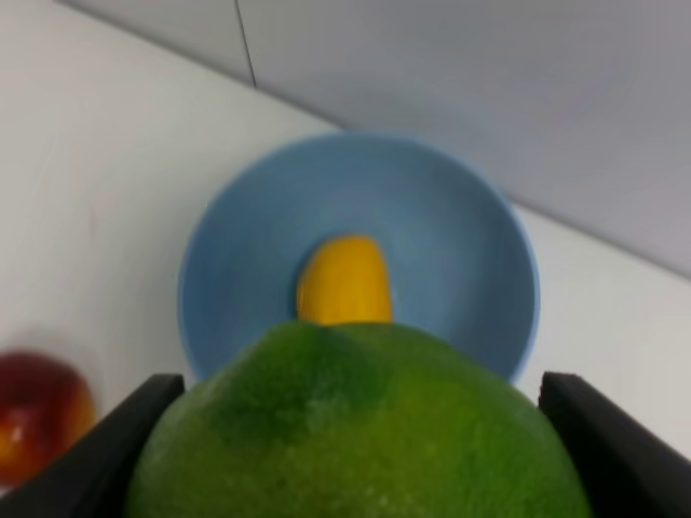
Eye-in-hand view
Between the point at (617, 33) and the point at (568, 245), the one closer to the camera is the point at (617, 33).
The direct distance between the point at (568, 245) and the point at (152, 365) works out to 0.285 m.
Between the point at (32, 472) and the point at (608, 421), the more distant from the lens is the point at (32, 472).
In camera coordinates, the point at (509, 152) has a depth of 0.415 m.
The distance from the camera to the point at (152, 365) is 0.412 m.
